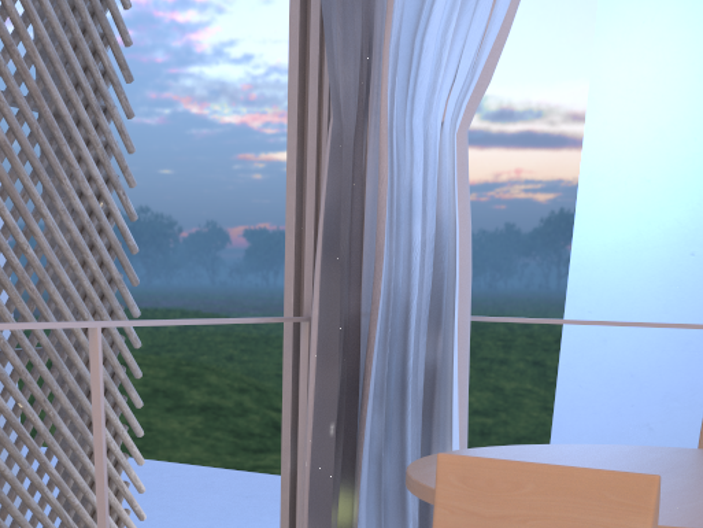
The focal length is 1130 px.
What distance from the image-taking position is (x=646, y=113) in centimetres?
831

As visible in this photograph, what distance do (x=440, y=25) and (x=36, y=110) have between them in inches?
102

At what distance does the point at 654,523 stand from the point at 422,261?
1.22 metres

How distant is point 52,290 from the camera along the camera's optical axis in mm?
4190

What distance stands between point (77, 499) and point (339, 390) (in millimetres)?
2478

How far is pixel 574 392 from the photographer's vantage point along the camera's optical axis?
8.40m

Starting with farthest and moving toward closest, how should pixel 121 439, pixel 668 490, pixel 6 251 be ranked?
pixel 121 439, pixel 6 251, pixel 668 490

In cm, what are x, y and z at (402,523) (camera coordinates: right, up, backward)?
(10, -44, -210)

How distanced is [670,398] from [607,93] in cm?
193

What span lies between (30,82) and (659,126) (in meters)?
5.07

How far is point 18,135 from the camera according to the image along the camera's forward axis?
13.4 feet

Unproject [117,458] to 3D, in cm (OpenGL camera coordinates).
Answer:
(-92, -70, -453)

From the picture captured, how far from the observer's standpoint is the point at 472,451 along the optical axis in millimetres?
1547

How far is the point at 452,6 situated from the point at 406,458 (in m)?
0.69

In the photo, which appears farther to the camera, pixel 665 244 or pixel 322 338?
pixel 665 244

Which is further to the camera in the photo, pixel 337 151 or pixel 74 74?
pixel 74 74

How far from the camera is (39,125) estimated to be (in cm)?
418

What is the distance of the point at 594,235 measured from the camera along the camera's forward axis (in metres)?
8.42

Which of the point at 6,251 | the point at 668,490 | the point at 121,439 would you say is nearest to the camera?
the point at 668,490

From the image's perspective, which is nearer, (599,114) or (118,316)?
(118,316)

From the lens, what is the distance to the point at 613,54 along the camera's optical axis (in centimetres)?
844

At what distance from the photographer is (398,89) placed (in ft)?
7.00

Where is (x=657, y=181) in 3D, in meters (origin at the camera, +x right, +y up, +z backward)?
(1.95, 0.45, -8.24)
